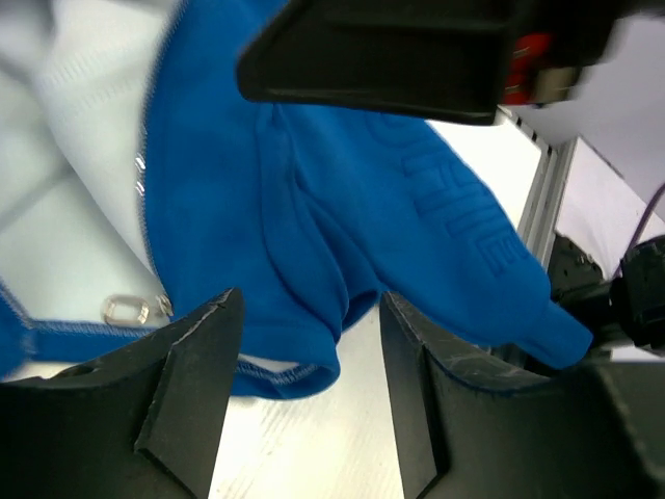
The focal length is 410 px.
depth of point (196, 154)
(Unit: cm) 21.4 cm.
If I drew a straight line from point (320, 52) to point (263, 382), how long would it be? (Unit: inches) 7.1 in.
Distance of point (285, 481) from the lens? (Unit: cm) 24.3 cm.
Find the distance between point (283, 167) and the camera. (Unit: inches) 8.6 in.
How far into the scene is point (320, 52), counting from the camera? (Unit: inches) 4.5 in.
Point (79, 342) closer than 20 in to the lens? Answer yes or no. Yes.
